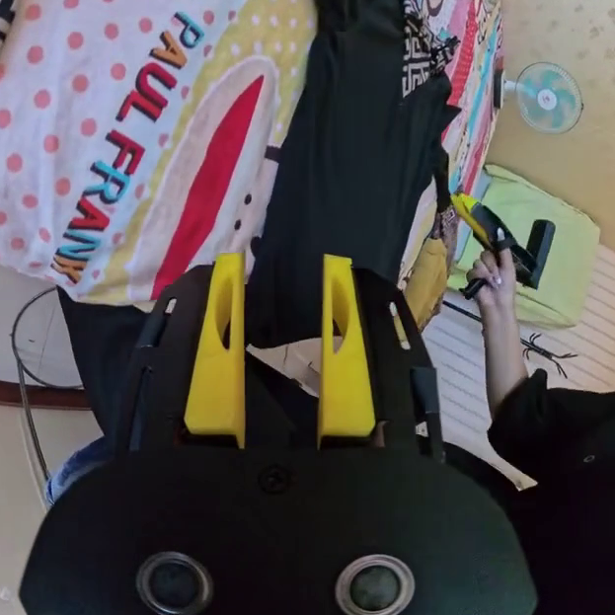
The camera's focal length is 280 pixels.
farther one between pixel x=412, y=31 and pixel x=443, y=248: pixel x=443, y=248
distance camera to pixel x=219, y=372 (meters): 0.076
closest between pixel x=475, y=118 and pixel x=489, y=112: pixel x=475, y=118
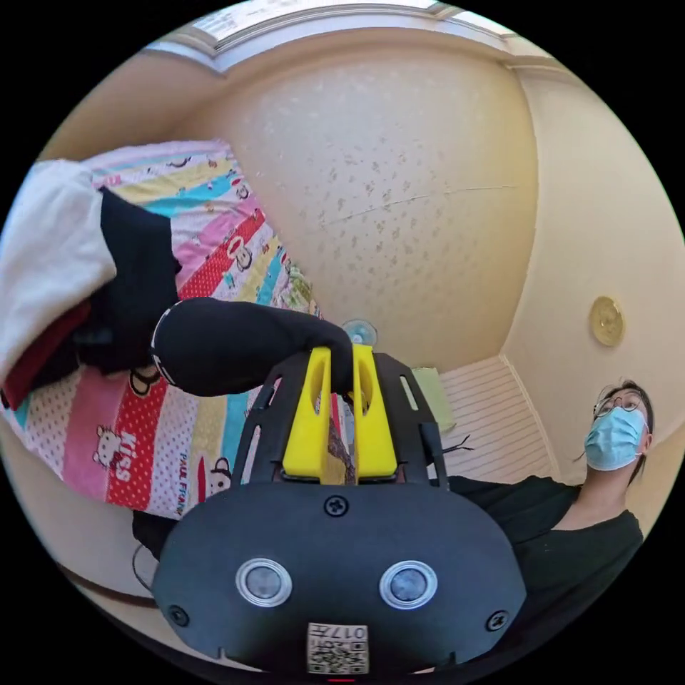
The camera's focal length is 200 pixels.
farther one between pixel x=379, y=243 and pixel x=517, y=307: pixel x=517, y=307
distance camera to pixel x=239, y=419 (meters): 0.551
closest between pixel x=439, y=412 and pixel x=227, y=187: pixel x=227, y=187
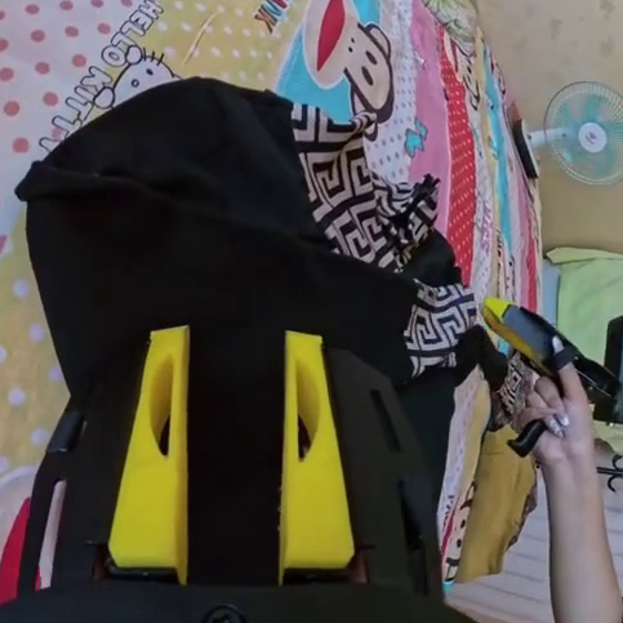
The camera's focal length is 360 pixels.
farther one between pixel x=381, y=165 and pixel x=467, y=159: pixel x=467, y=159
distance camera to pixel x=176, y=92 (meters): 0.156
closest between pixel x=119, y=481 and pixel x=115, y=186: pixel x=119, y=481
